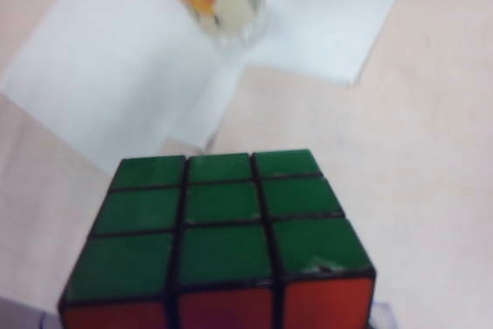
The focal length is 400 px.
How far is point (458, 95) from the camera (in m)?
0.311
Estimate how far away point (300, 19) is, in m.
0.358
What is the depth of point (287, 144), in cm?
33.6
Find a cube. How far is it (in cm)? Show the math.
Position in the image: (225, 262)
Endpoints: (77, 260), (369, 260)
Size in pixels = 369 - 77 = 292 px
Real size ~ 5.8 cm
Depth = focal length * real size / size in pixels = 400 * 5.8 / 292 = 7.9 cm
